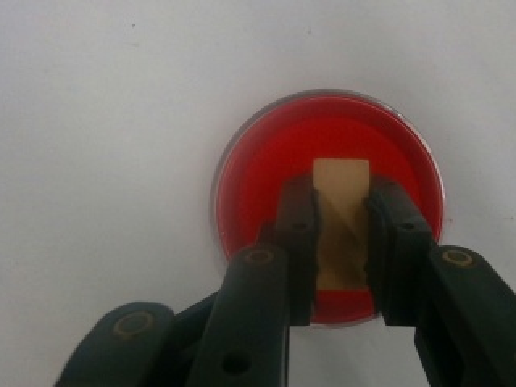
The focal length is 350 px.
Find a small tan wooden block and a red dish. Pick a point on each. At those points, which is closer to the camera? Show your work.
Small tan wooden block: at (339, 173), depth ≈ 9.3 cm
Red dish: at (334, 124), depth ≈ 12.0 cm
Compare the depths: 9.3 < 12.0
Closer to the camera: small tan wooden block
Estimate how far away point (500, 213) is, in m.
0.139
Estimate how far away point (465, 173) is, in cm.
13.7
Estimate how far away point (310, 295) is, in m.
0.078
